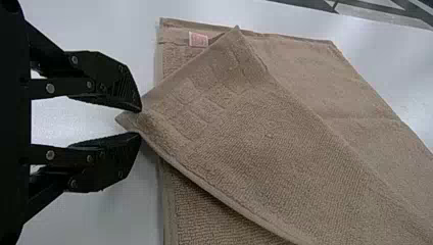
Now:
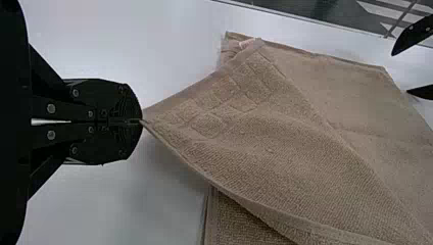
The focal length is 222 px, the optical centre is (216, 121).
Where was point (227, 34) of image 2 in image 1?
[162, 21]
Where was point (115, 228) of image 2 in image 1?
out of view
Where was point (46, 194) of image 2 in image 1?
out of view
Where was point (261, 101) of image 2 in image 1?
[205, 96]
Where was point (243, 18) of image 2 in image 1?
[180, 1]
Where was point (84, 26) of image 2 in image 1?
out of view
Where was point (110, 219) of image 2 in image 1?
out of view
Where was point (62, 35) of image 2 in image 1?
out of view
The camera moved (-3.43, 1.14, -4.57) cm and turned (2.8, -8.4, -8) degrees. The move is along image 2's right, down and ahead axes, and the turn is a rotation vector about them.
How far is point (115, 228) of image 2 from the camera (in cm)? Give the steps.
In image 1: out of view, so can't triangulate
Depth by eye ≈ 17.2 cm
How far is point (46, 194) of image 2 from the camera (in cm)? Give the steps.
In image 1: out of view, so can't triangulate
Depth by eye ≈ 17.8 cm
